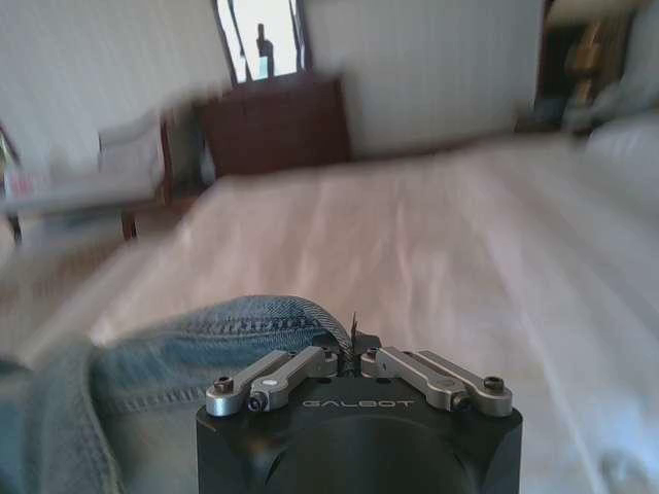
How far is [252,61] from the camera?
333.1 cm

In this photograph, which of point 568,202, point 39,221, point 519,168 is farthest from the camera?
point 39,221

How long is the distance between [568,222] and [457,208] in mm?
370

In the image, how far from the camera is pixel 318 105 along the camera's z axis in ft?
9.97

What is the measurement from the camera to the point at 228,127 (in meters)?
3.17

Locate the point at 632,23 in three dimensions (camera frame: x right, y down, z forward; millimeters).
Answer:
(1572, -1158, 2046)

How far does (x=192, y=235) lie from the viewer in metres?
1.43

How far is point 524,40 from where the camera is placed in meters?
3.12

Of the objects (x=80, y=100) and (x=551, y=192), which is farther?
(x=80, y=100)

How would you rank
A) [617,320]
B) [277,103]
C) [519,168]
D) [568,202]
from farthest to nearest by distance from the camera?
[277,103] → [519,168] → [568,202] → [617,320]

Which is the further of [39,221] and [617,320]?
[39,221]

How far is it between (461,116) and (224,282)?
9.894ft

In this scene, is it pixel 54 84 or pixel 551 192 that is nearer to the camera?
pixel 551 192

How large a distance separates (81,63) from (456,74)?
319.3 cm

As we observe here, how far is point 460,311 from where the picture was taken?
2.789 feet

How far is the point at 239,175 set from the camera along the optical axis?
3337 millimetres

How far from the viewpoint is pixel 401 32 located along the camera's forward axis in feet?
10.41

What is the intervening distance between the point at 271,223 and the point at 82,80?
320.8cm

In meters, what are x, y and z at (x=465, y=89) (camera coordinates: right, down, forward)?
(1.175, -1.340, 3.340)

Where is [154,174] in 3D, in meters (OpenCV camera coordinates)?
(-1.346, -0.595, 3.178)

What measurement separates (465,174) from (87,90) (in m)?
3.56

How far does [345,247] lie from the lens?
3.913ft

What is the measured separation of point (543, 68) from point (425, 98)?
2.966 ft
